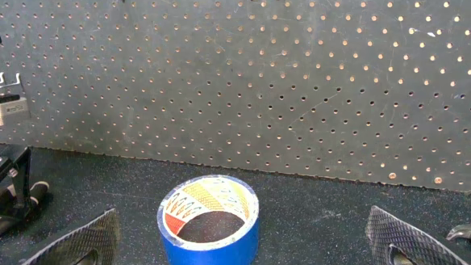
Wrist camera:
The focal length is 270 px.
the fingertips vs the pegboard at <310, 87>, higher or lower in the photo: lower
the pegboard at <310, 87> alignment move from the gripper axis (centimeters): right by 7.2 and down by 2.7
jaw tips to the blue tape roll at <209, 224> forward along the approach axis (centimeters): 12.9
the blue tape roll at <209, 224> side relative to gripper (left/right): left
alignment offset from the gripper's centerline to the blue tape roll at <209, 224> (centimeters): left by 4.0 and down by 15.0
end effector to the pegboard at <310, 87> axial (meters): 0.218
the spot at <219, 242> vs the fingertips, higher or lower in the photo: lower
